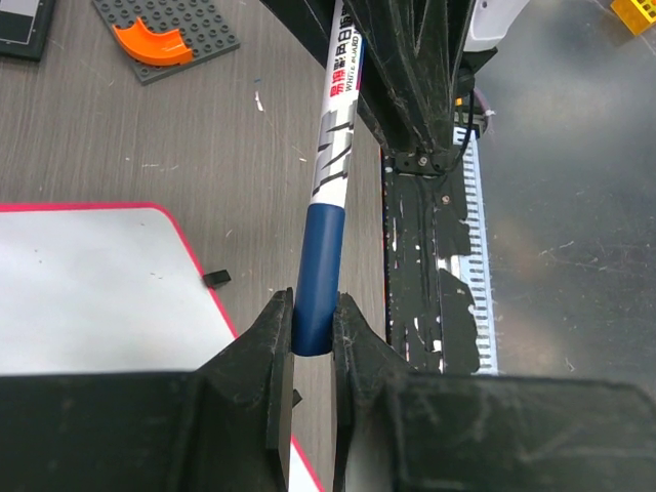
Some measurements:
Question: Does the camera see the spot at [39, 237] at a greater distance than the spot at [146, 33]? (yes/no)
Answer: no

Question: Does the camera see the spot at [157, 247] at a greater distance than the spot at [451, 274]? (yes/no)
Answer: no

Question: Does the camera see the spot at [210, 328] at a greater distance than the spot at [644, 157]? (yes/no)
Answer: no

